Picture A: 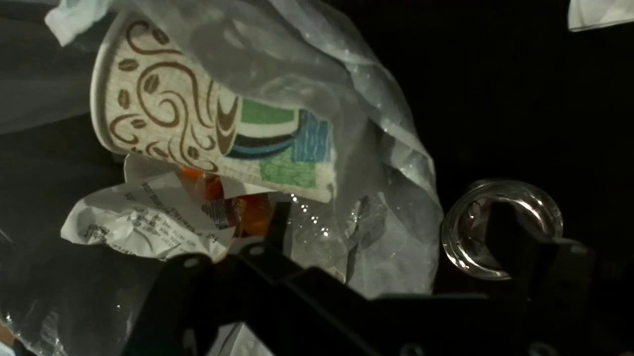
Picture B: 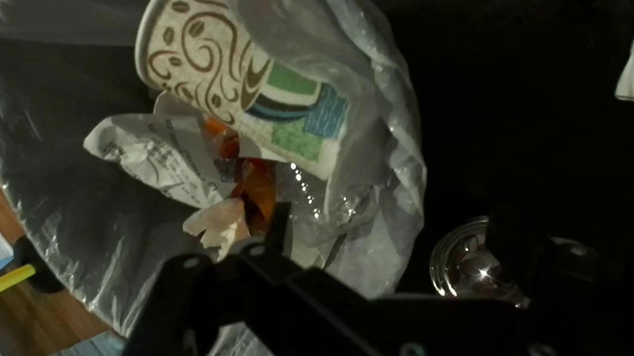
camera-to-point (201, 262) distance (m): 0.107
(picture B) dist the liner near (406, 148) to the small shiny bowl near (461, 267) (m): 0.307
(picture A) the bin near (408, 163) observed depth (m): 0.151
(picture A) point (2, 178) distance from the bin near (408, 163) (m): 0.246
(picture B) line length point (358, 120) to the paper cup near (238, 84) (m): 0.061
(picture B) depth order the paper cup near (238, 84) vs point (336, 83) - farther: paper cup near (238, 84)
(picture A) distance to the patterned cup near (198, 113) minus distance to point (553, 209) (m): -0.247
